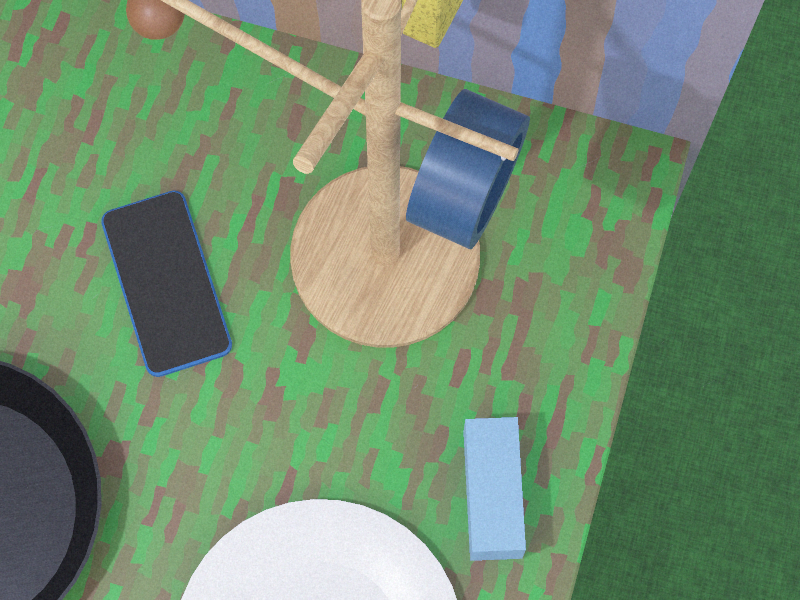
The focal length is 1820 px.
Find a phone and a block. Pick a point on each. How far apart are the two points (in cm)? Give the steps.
Phone: pixel (166, 283), depth: about 150.4 cm
Block: pixel (494, 489), depth: about 141.9 cm
Difference in the image plane: about 31.2 cm
Depth difference = 150.4 - 141.9 = 8.5 cm
Distance = sqrt(difference in the image plane^2 + depth difference^2) = sqrt(31.2^2 + 8.5^2) = 32.3 cm
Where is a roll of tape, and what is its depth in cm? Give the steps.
Position in the image: (465, 171)
Opposite edges: (437, 234), (496, 102)
Size in the image = sqrt((496 - 437)^2 + (234 - 102)^2) = 145 px
Actual size: about 9.8 cm
Distance from the camera = focal length * actual size / size in the image = 1820 * 9.8 / 145 = 123.0 cm
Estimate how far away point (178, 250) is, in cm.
151.3
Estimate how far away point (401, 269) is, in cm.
150.2
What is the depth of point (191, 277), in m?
1.506
